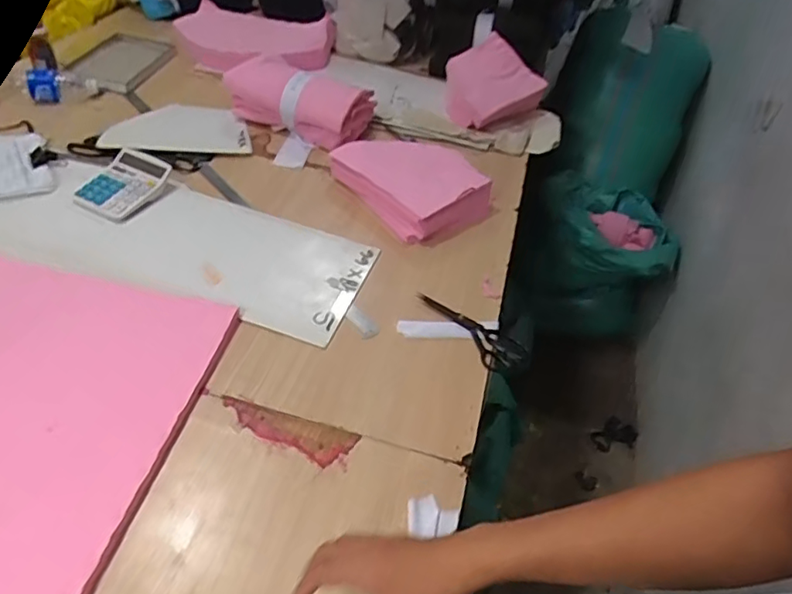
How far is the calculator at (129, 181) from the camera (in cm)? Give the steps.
Endpoints: (94, 213), (157, 157)
Actual size ≈ 15.4 cm
Size in the image = √((157 − 94)² + (213 − 157)²) = 84 px
Focal length ≈ 580 px
Distance = focal length × actual size / size in the image = 580 × 15.4 / 84 = 106.3 cm
